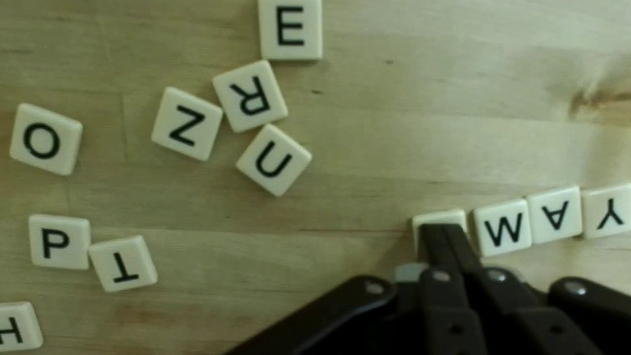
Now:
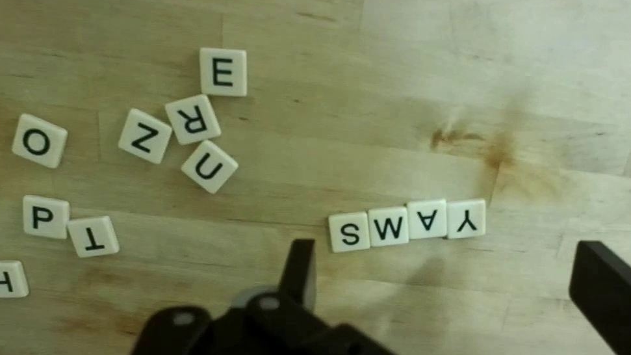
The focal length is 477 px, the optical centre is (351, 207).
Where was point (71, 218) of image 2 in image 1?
[93, 241]
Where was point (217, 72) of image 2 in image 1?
[282, 27]
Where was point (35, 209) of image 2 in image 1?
[45, 232]
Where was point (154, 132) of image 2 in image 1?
[200, 117]
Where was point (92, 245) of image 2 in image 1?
[122, 275]
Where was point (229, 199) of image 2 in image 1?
[300, 202]
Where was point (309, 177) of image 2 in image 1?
[404, 166]
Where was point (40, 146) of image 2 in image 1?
[47, 147]
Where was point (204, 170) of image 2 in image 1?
[267, 165]
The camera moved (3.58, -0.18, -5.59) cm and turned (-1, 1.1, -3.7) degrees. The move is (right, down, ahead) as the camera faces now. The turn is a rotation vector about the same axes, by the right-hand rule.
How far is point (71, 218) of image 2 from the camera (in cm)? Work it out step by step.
Match in image 1: (93, 241)
Lens distortion: small
With the camera's turn undone = (93, 241) rotated by (1, -1.1, 3.7) degrees = (80, 216)
Parallax in x = 80 - 71 = 9 px, too small to triangulate
Depth ≈ 22.2 cm
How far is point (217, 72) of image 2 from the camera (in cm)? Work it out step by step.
Match in image 1: (282, 27)
Lens distortion: small
With the camera's turn undone = (282, 27) rotated by (1, -1.1, 3.7) degrees = (284, 12)
Parallax in x = 284 - 217 = 67 px
Pixels from centre = 284 - 351 = -67 px
Depth = (focal length · move right - pixels from centre · move ahead) / parallax = (477 · 3.58 - (-67) · (-5.59)) / 67 = (1707.66 - 374.53) / 67 = 1333.13 / 67 = 19.9 cm
